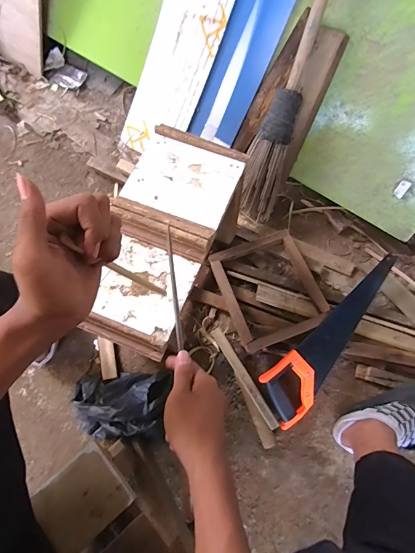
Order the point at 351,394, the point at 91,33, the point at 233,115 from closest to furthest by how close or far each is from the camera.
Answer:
the point at 351,394
the point at 233,115
the point at 91,33

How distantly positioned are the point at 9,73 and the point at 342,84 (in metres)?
0.963

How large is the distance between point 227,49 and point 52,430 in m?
0.932

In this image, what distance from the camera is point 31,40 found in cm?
97.9

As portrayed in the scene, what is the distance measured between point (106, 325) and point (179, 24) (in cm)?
73.2

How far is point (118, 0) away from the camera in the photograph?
2.922 ft

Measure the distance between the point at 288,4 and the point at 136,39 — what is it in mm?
425

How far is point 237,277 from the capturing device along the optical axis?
0.817 metres

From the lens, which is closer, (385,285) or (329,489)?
(329,489)

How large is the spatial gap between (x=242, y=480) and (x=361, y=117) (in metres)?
0.804

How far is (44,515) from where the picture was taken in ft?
1.559

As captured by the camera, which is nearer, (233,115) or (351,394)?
(351,394)

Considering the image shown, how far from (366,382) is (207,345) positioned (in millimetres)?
363

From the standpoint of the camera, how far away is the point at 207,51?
2.619 ft

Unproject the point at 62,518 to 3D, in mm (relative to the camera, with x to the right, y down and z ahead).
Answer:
(-200, 334, 474)

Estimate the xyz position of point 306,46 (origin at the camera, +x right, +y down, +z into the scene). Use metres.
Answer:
(0.195, -0.450, 0.672)

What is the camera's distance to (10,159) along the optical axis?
0.954 m

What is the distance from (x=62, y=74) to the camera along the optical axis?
1.041 m

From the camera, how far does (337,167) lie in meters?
0.788

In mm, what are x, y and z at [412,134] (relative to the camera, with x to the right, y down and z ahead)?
(417, -289, 698)

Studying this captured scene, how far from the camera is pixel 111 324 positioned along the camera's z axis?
501 mm

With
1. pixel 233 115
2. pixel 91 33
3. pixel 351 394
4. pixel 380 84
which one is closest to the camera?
pixel 380 84
